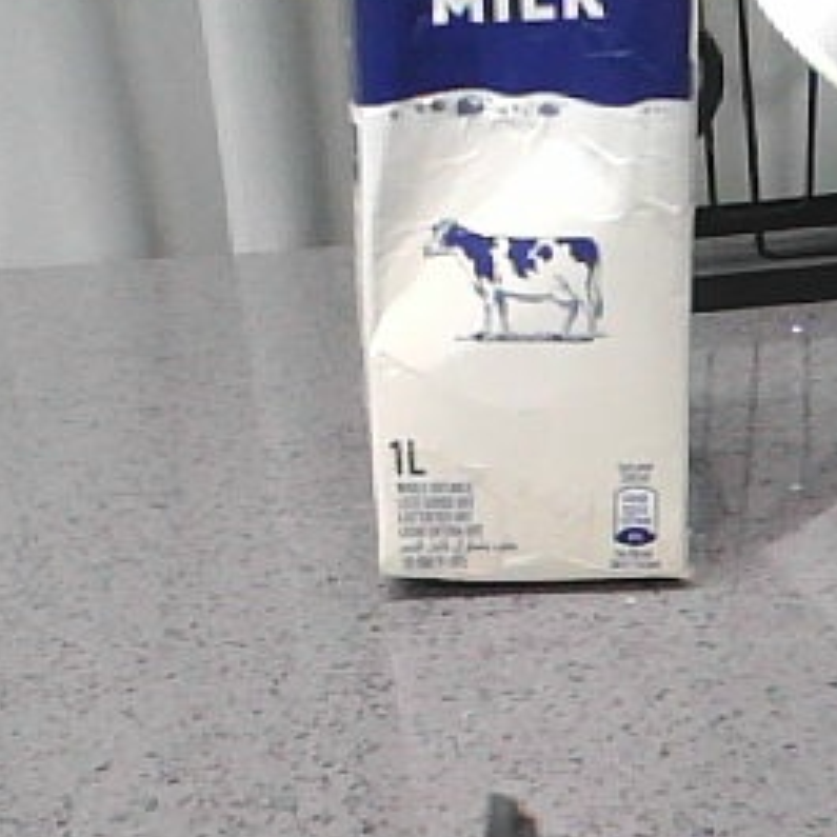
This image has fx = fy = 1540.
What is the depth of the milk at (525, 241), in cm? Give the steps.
Actual size: about 7.1 cm
Endpoints: (358, 241), (690, 241)
Size in pixels = 690 - 358 = 332 px
Distance from the camera = focal length * actual size / size in pixels = 1540 * 7.1 / 332 = 32.9 cm
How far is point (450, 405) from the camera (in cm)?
34.6
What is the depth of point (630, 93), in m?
0.315
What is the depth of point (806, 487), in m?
0.417
